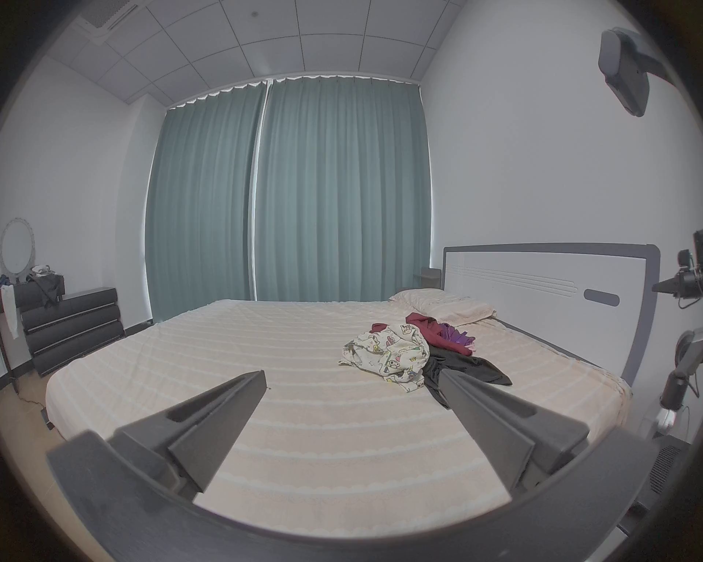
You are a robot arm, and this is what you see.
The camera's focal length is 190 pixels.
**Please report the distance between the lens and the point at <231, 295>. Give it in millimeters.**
Looks like 1767 millimeters.

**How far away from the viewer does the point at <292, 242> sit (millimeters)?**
1760 millimeters.

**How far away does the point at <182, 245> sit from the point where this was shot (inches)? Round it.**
Maybe 65 inches.

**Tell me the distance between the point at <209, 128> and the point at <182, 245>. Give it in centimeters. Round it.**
140 centimeters or so.

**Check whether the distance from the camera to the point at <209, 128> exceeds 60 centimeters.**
yes

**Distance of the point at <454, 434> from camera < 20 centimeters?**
no

